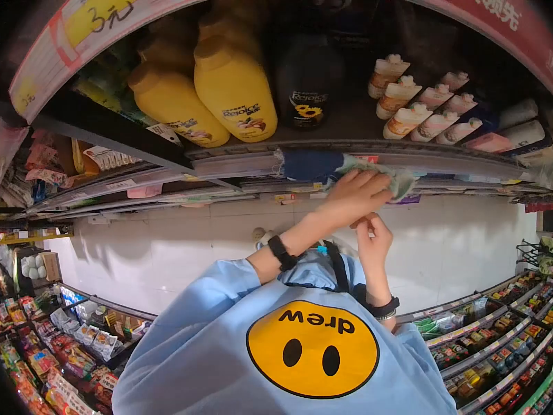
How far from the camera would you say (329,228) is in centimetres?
34.5

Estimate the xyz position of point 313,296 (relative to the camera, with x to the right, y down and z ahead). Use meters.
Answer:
(0.060, 0.149, 0.329)

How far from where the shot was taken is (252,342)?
0.21 m

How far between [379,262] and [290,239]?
164mm

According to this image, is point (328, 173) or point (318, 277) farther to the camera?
point (318, 277)

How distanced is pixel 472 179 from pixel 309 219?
64.0cm

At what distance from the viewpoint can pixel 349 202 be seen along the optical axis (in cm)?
32.1

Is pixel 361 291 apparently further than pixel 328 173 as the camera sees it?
Yes

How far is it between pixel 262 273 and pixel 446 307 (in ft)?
5.72

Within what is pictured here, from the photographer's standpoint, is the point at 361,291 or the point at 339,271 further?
the point at 339,271

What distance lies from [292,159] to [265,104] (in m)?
0.13

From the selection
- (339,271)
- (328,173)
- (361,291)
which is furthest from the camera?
(339,271)

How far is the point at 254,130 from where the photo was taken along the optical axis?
27.8cm

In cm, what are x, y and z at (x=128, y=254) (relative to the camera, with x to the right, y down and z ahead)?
(-135.2, 41.2, 155.8)

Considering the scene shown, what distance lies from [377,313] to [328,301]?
0.11 meters

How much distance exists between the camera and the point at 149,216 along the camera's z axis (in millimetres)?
1444

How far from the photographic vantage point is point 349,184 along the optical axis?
0.32 m

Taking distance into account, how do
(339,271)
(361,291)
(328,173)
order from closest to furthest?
(328,173), (361,291), (339,271)

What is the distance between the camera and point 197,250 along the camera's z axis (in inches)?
58.33

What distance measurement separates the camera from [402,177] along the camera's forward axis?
33.8 centimetres

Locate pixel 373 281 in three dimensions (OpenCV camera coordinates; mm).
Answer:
(172, 131, 335)

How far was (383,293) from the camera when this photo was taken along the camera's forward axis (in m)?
0.33

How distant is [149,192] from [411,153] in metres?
0.74
